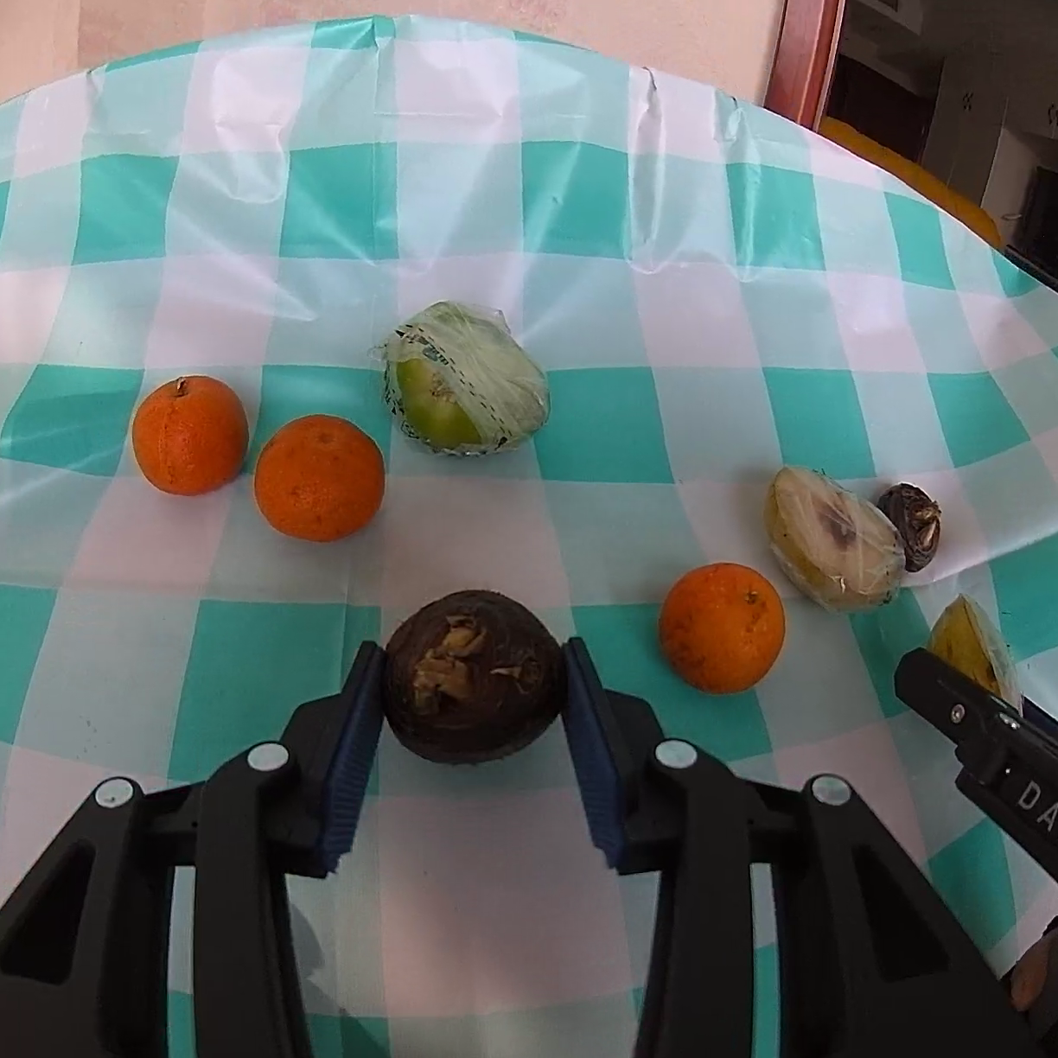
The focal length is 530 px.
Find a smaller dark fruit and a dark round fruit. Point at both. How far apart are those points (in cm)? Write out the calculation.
Smaller dark fruit: pixel (916, 516), depth ≈ 17.7 cm
Dark round fruit: pixel (474, 672), depth ≈ 10.4 cm
Gap across the image ≈ 19.9 cm
Depth gap = 17.7 - 10.4 = 7.3 cm
Distance = sqrt(gap across the image^2 + depth gap^2) = sqrt(19.9^2 + 7.3^2) = 21.2 cm
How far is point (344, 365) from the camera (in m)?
0.217
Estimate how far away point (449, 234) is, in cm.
21.2
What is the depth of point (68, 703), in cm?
11.6
